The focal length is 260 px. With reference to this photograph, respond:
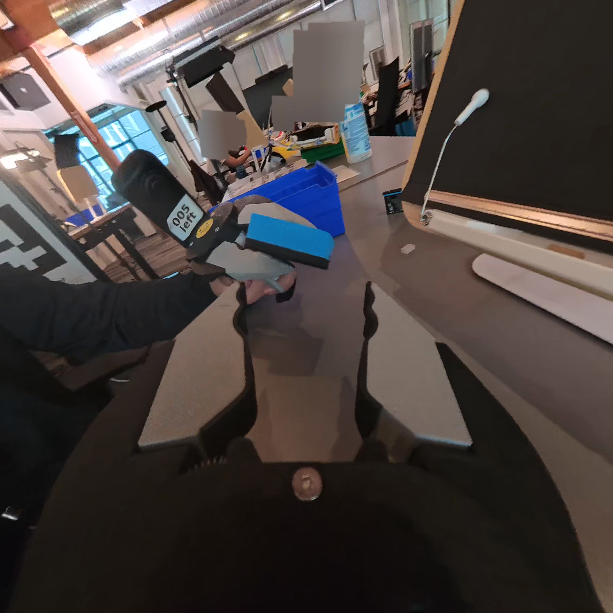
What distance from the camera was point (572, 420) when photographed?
0.159 metres

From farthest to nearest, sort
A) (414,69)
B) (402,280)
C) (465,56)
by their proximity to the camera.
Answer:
(414,69), (402,280), (465,56)

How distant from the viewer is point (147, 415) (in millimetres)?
66

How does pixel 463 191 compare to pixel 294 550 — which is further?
pixel 463 191

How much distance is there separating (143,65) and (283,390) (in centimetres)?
732.3

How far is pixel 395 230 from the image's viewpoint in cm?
42.3

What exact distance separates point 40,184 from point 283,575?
601.8 cm

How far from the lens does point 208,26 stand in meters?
4.874

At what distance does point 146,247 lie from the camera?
16.208ft

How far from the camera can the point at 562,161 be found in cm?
14.9

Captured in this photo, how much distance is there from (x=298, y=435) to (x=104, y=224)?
259.6 cm

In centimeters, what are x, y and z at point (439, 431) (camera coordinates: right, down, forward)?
(3.3, 3.1, 6.3)

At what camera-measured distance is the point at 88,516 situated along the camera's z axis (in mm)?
48

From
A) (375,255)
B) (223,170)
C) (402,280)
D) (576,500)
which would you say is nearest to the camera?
(576,500)

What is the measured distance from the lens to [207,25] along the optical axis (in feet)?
15.882

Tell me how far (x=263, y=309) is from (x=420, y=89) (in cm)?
194.1

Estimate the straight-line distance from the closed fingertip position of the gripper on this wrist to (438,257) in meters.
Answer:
0.249

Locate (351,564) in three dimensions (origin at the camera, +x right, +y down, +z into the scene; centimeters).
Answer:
(0.7, 4.0, 4.0)

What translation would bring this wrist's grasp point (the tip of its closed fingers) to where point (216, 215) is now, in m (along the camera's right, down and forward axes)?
(-0.094, -0.080, 0.117)

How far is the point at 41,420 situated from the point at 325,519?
0.470 metres

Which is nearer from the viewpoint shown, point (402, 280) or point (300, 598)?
point (300, 598)

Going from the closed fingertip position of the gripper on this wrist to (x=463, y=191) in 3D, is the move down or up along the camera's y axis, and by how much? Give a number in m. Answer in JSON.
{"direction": "up", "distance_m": 0.078}

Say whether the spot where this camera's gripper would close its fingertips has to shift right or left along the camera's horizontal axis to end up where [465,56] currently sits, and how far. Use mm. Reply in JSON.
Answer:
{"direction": "right", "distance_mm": 128}

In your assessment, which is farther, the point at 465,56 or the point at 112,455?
the point at 465,56

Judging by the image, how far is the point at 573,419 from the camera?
15.9cm

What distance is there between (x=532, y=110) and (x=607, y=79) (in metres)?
0.033

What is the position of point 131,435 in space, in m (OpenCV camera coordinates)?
(-0.042, 0.031, 0.061)
